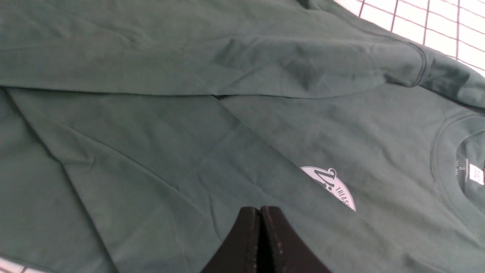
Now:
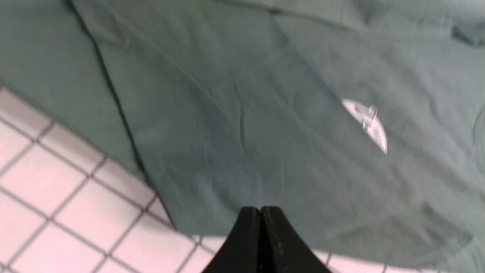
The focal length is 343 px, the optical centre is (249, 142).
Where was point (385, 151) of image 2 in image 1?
[353, 208]
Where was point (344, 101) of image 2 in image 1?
[304, 167]
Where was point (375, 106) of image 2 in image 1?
[333, 165]
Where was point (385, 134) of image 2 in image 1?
[349, 191]
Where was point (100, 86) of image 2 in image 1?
[71, 211]
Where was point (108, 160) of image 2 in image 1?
out of view
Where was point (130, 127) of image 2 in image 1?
[103, 245]
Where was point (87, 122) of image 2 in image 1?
[61, 249]
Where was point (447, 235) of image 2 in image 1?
out of view
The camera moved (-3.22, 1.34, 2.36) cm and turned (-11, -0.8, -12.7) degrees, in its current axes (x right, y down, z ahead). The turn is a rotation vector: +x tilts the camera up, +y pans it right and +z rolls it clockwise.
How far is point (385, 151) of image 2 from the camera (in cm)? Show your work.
In image 1: (353, 208)
Lens distortion: small
Without the rotation = (353, 208) rotated by (11, 0.8, 12.7) degrees = (346, 163)
Parallax in x = 346 - 385 = -39 px
Pixels from centre = 346 - 249 = 97 px
Depth = (focal length * move right - pixels from centre * move ahead) / parallax = (343 * (-3.22) - 97 * 2.36) / (-39) = (-1104.46 - 228.92) / (-39) = -1333.38 / (-39) = 34.2 cm
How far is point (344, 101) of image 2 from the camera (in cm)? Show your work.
In image 1: (304, 167)
Lens distortion: small
Without the rotation = (304, 167) rotated by (11, 0.8, 12.7) degrees = (309, 114)
Parallax in x = 309 - 344 = -35 px
Pixels from centre = 309 - 249 = 60 px
Depth = (focal length * move right - pixels from centre * move ahead) / parallax = (343 * (-3.22) - 60 * 2.36) / (-35) = (-1104.46 - 141.6) / (-35) = -1246.06 / (-35) = 35.6 cm
